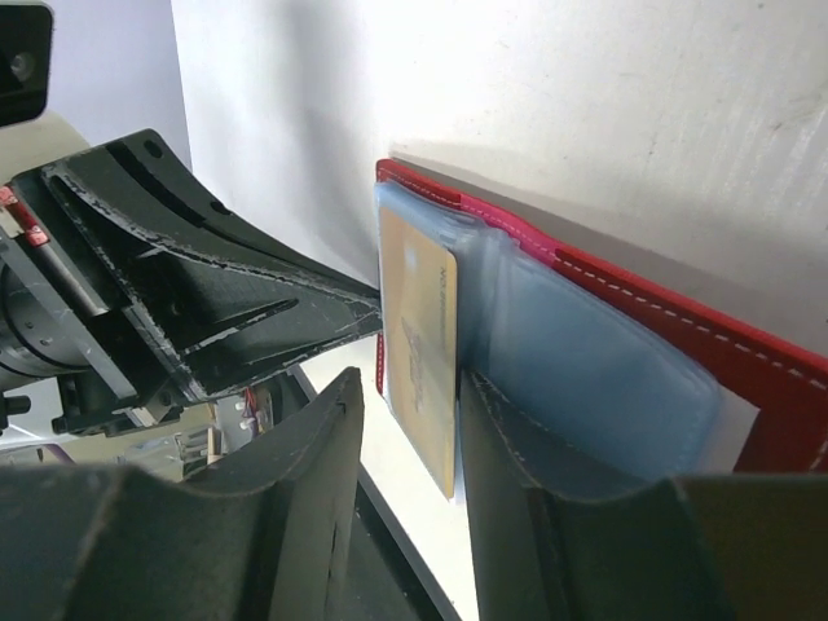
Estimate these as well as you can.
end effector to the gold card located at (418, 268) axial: 0.026 m
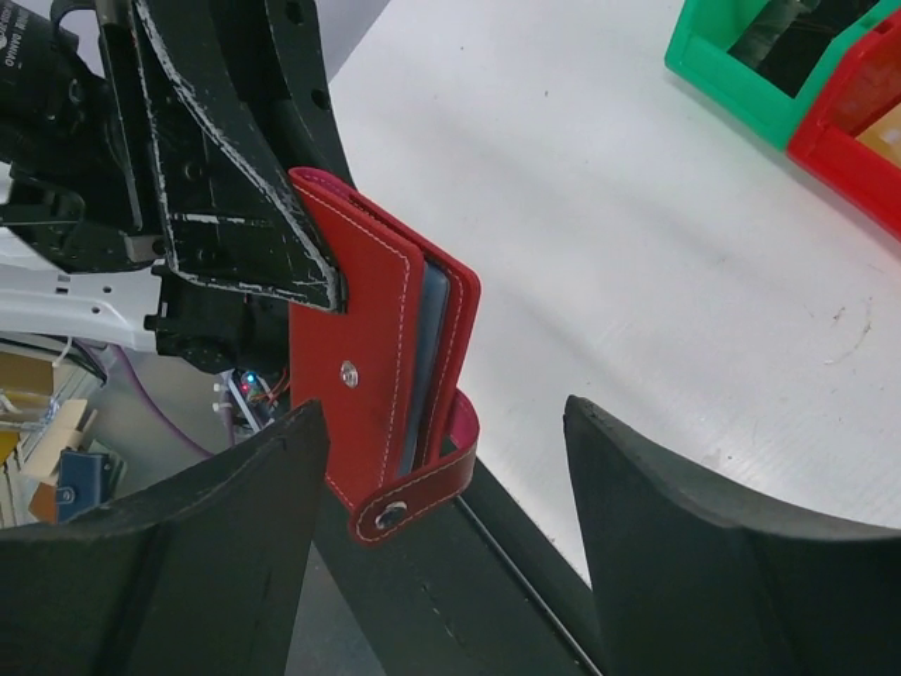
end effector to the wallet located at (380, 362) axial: 0.016 m
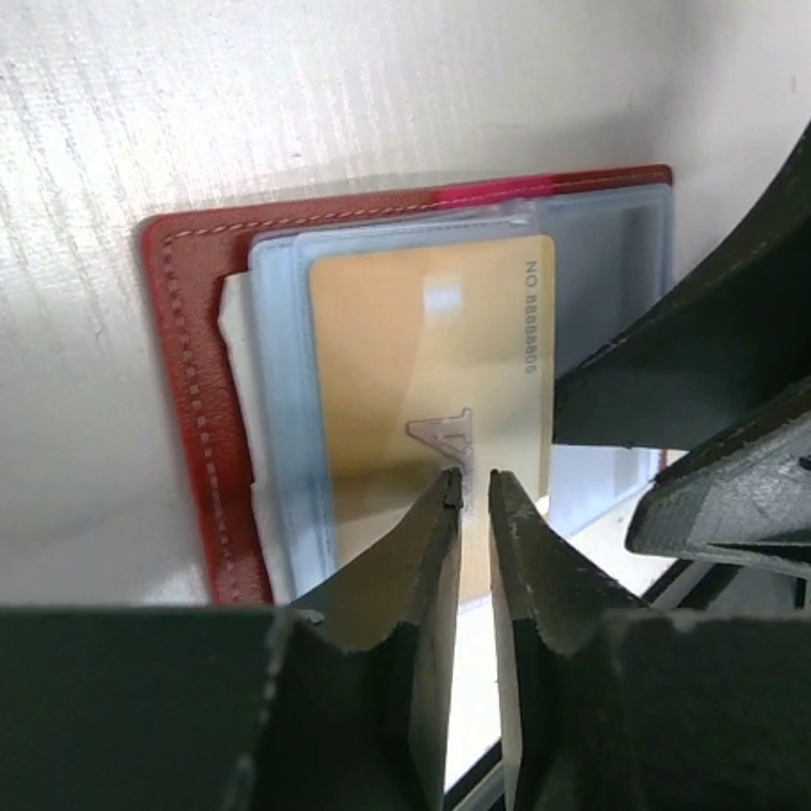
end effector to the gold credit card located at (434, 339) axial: 0.018 m
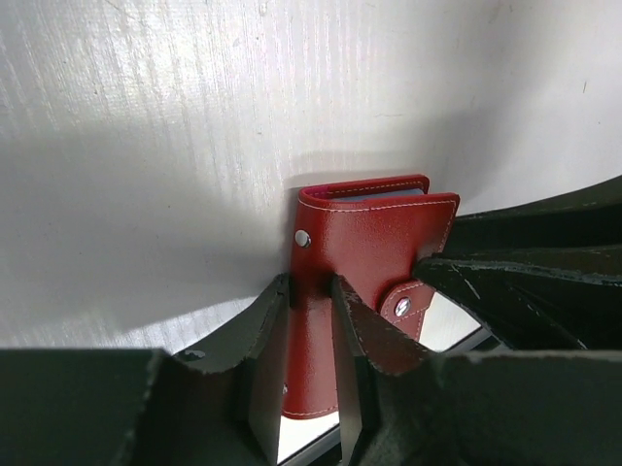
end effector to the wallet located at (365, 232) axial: 0.012 m
